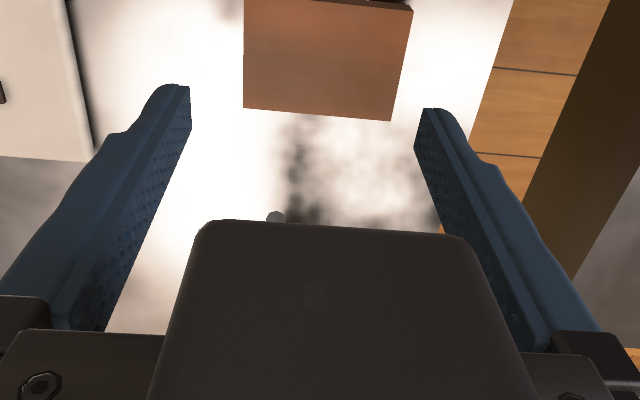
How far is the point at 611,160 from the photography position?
0.815 ft

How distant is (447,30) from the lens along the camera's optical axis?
20.8cm

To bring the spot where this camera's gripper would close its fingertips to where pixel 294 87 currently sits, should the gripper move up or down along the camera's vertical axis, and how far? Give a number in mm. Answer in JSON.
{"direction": "up", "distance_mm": 22}

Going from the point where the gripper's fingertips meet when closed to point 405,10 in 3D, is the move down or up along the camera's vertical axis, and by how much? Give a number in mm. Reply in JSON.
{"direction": "up", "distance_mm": 49}

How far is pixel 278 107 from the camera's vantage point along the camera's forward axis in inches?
8.48

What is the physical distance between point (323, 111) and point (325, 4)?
0.155 ft

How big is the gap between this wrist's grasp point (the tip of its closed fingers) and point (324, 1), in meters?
0.057

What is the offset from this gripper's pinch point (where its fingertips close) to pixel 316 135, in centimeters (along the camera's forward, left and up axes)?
(7.2, -0.3, 0.4)

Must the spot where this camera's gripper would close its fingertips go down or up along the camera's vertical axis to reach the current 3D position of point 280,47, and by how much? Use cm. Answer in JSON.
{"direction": "up", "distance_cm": 3.6}

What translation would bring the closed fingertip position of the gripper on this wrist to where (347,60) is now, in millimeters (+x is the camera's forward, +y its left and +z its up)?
(37, -17, 32)

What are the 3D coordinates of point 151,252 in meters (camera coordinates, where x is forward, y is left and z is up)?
(0.282, 0.102, -0.032)

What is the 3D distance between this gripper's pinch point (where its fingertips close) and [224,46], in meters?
0.072

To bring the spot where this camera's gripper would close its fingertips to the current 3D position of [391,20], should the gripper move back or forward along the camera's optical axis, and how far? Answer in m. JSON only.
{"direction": "forward", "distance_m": 0.028}

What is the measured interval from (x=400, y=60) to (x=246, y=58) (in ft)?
0.221

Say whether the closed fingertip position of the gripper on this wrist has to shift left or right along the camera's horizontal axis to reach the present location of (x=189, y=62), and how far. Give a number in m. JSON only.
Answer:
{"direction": "left", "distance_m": 0.056}

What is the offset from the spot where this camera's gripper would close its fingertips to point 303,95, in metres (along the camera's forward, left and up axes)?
(0.046, 0.003, 0.018)

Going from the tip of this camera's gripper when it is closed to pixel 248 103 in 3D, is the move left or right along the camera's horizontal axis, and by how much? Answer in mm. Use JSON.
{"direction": "left", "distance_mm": 28}

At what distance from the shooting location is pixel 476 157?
5.38 inches

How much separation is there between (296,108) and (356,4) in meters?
0.052

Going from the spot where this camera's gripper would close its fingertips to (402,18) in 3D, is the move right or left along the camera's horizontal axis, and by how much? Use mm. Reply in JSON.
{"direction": "right", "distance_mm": 39}
